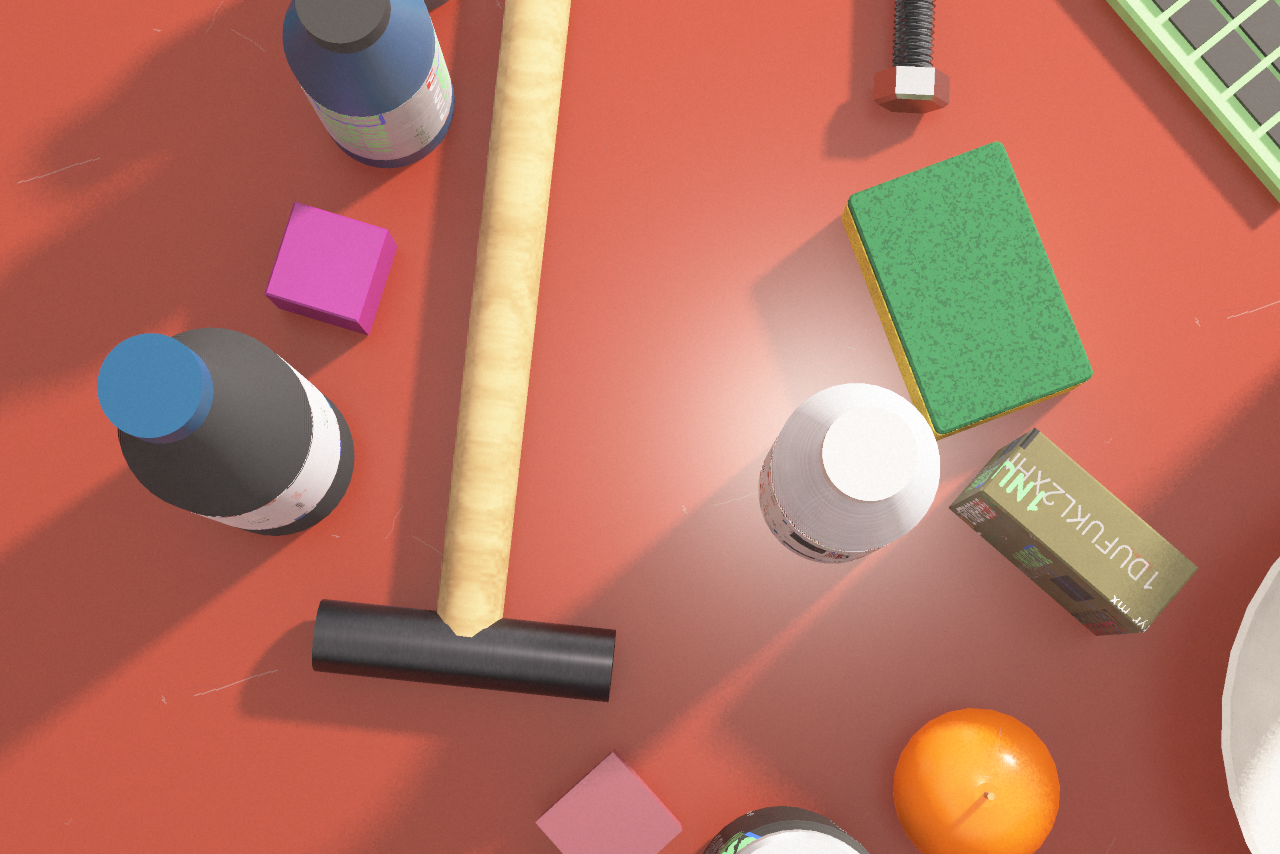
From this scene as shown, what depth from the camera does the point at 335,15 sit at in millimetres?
775

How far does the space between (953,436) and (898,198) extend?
95mm

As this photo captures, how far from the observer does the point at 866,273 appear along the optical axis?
89.9cm

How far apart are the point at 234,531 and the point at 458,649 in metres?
0.102

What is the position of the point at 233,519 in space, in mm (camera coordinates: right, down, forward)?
(-137, 31, 801)

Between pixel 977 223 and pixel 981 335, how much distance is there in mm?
42

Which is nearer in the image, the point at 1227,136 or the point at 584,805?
the point at 584,805

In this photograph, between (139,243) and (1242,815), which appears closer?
(1242,815)

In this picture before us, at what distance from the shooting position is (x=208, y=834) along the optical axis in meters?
0.891

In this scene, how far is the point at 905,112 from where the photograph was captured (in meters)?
0.916

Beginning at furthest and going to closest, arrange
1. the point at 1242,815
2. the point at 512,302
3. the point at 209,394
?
the point at 512,302 → the point at 1242,815 → the point at 209,394

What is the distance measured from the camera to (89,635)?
2.947 ft

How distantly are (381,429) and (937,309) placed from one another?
21.5cm

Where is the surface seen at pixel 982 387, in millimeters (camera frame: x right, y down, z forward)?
(126, -14, 871)

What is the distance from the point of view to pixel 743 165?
91.6 cm

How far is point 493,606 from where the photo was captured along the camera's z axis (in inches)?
34.55

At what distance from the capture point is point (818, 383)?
2.976 ft

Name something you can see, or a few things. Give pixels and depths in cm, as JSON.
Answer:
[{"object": "sponge", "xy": [965, 291], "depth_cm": 87.5}]
